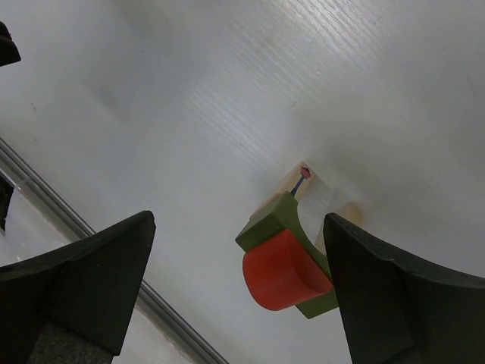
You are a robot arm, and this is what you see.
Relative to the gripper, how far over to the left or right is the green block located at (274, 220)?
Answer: Right by 0.018 m.
